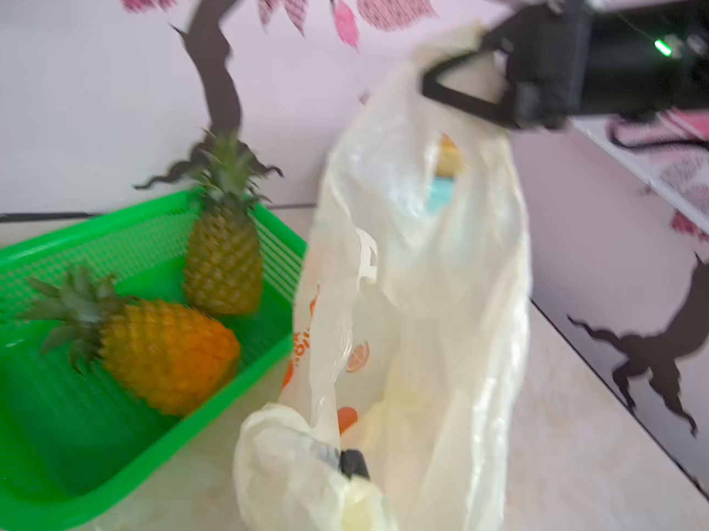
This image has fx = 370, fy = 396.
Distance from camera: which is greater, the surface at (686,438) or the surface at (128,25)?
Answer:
the surface at (686,438)
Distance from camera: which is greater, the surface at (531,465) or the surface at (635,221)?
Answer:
the surface at (635,221)
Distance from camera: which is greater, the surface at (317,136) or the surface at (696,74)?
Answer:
the surface at (317,136)
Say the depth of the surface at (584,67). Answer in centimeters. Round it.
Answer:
21cm
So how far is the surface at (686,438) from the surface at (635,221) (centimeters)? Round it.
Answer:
36cm
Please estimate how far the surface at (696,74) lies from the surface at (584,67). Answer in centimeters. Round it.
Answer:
5cm
